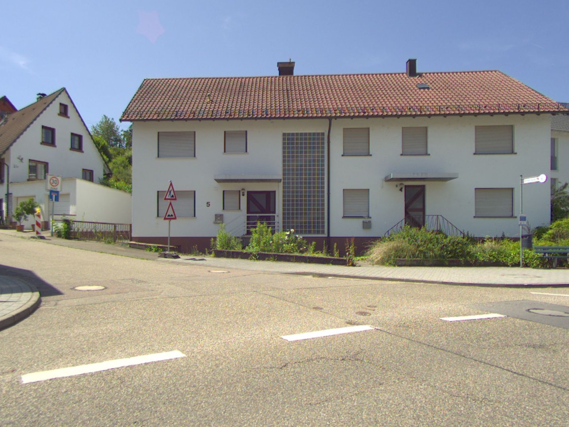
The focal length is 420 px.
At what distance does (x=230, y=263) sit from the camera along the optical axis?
14971 mm

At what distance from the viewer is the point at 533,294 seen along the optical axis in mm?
9998

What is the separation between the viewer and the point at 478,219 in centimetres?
1994

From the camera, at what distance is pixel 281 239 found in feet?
54.5

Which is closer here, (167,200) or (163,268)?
(163,268)

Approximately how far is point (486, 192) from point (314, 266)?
34.6 feet

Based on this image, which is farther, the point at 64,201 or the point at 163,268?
the point at 64,201

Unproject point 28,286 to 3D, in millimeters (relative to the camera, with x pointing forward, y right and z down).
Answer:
(7467, -4881, 1325)

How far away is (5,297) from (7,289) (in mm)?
884

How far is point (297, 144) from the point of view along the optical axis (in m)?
19.9

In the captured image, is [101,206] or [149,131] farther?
[101,206]

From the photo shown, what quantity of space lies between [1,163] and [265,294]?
26602 mm

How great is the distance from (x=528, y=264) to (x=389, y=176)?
21.3 ft

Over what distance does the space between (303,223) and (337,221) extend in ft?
5.25

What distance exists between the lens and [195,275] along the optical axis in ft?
36.6

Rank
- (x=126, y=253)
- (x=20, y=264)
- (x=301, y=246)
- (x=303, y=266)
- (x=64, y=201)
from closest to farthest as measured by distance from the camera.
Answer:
(x=20, y=264) < (x=303, y=266) < (x=126, y=253) < (x=301, y=246) < (x=64, y=201)

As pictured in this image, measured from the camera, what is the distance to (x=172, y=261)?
14605 mm

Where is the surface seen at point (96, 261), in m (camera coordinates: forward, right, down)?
(12.75, -6.03, 1.48)

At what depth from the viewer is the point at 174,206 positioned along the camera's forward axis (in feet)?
64.0

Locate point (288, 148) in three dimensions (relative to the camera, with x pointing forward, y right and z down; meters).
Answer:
(19.91, 0.16, -2.95)

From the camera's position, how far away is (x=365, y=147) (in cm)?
2002

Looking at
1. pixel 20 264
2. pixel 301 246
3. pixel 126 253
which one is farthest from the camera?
pixel 301 246

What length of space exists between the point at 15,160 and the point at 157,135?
44.9 feet
